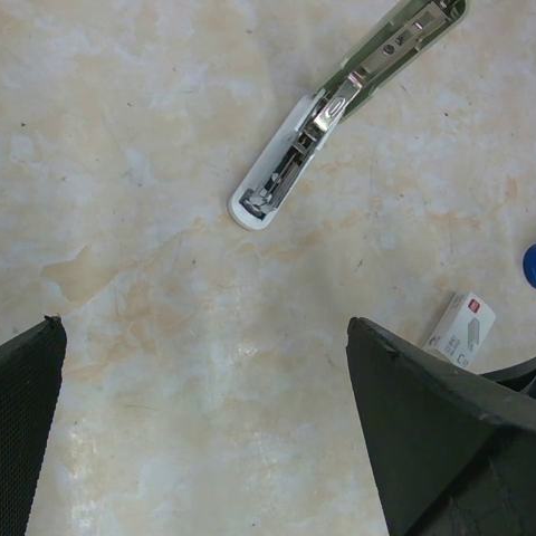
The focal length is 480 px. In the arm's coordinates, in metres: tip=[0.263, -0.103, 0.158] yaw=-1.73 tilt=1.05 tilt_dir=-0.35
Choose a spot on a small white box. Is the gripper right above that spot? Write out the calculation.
Small white box: at (460, 334)
Where the gripper would land: (129, 336)
Gap right in the picture ≈ 0.234 m
Gap up in the picture ≈ 0.002 m
Picture right, in the arm's axes = (cos(yaw), sin(yaw)) = (cos(-1.73), sin(-1.73)) = (-0.159, -0.987)
Picture up, in the arm's axes = (-sin(yaw), cos(yaw)) = (0.987, -0.159)
Move = gap right × picture right + gap up × picture up = 0.234 × (-0.159, -0.987) + 0.002 × (0.987, -0.159) = (-0.035, -0.231) m
Goal = tip + move = (0.263, -0.103) + (-0.035, -0.231) = (0.228, -0.334) m
Distance to move = √((-0.035)² + (-0.231)²) = 0.234 m
Lined up (within 0.02 m)? 0.234 ≥ 0.02, so no
